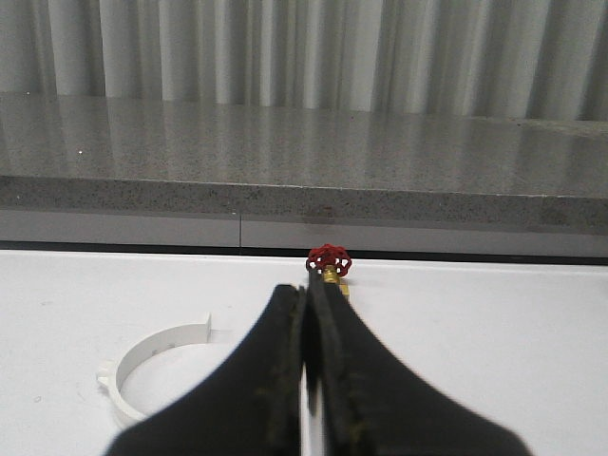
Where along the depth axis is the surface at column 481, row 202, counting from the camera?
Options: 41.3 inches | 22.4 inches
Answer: 22.4 inches
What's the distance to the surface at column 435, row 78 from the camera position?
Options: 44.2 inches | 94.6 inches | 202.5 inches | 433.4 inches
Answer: 44.2 inches
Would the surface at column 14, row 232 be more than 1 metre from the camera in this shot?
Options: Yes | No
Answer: No
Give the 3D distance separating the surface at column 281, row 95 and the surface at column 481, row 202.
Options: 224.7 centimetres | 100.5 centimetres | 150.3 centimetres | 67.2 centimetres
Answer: 67.2 centimetres
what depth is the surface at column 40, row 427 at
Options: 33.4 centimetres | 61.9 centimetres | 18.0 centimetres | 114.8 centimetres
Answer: 33.4 centimetres
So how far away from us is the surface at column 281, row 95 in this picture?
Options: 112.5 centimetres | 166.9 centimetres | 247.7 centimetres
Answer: 112.5 centimetres
